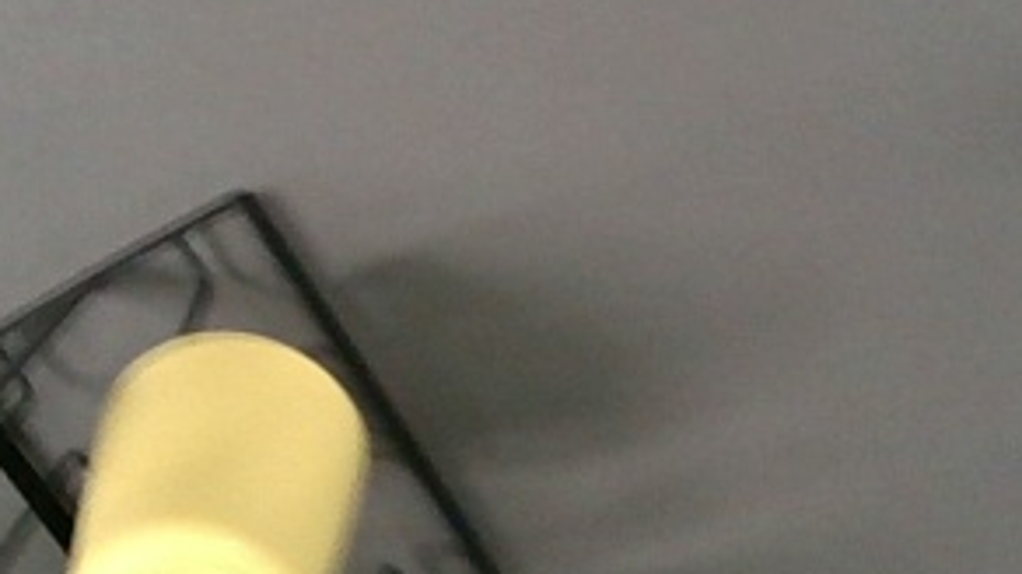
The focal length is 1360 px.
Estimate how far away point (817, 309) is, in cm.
44.7
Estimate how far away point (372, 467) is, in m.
0.475
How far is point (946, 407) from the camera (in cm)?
45.7
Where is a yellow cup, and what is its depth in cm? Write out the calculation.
Position in the image: (232, 442)
Endpoints: (84, 498), (342, 563)
Size in the image = √((342 - 84)² + (563 - 498)²) = 266 px
Physical size ≈ 6.7 cm
Distance from the camera = focal length × physical size / size in the image = 1360 × 6.7 / 266 = 34.3 cm
